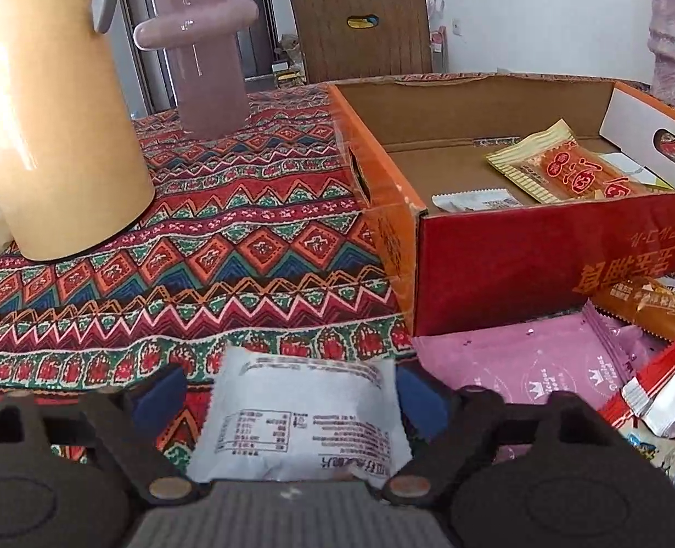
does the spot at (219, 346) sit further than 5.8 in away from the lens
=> Yep.
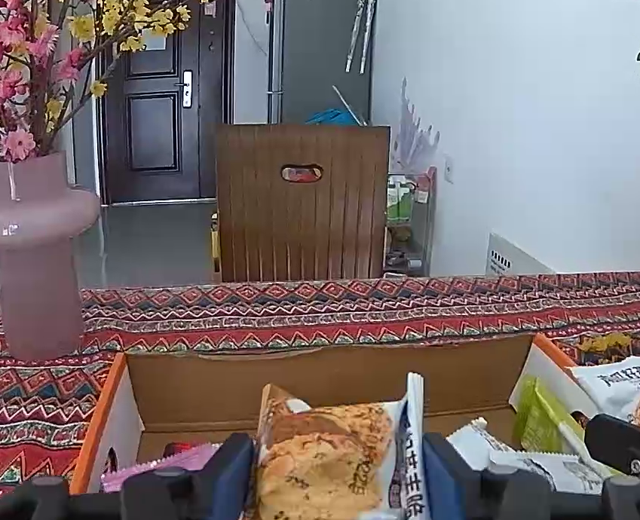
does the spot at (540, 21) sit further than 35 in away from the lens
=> Yep.
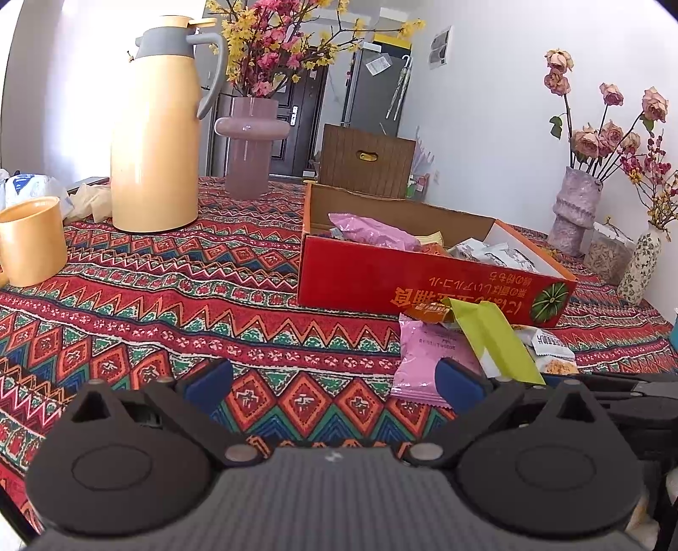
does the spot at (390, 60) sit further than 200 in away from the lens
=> Nope.
